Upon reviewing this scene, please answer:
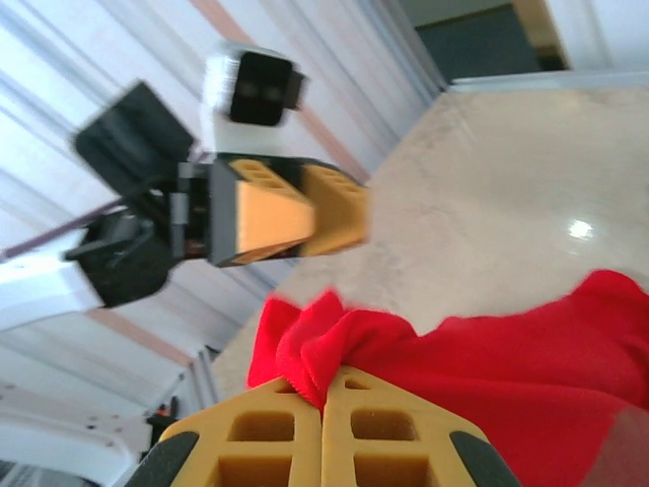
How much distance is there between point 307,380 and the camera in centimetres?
7.7

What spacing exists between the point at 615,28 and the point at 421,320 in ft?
1.671

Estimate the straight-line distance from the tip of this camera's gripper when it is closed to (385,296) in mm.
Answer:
480

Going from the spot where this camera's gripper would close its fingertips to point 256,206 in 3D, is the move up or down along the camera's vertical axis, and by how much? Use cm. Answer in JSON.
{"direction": "up", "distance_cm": 5.0}

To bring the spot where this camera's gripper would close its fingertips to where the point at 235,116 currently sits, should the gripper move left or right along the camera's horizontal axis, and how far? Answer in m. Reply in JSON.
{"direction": "left", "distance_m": 0.052}

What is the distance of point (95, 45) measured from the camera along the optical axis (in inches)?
23.54

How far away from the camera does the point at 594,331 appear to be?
0.320 metres

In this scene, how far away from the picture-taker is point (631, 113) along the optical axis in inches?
18.80

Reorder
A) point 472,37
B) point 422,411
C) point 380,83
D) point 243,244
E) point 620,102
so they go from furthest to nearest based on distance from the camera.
point 472,37 → point 380,83 → point 620,102 → point 243,244 → point 422,411

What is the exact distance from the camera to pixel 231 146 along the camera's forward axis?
24.3 centimetres

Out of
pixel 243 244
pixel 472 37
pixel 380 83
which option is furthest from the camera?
pixel 472 37

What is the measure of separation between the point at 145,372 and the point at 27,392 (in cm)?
38.6

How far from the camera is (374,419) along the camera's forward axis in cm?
7.2

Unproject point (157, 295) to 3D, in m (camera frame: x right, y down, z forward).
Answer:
(-0.308, 0.102, 0.746)

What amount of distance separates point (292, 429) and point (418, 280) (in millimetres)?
491

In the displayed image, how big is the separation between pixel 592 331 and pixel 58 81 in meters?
0.740

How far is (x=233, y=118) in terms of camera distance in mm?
237

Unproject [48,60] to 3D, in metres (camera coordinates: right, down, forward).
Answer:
(-0.401, -0.265, 0.580)

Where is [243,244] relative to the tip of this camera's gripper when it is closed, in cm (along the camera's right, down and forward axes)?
(-3.8, -3.2, 9.9)

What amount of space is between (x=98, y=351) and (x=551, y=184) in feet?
2.575

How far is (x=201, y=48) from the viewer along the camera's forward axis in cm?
66.0

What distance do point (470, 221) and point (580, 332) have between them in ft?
0.808

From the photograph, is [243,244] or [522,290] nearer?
[243,244]

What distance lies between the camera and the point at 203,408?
2.265ft

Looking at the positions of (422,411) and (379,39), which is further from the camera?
(379,39)

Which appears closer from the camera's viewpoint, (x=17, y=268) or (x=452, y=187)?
(x=17, y=268)

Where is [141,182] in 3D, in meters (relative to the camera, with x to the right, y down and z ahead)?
(-0.129, -0.042, 0.285)
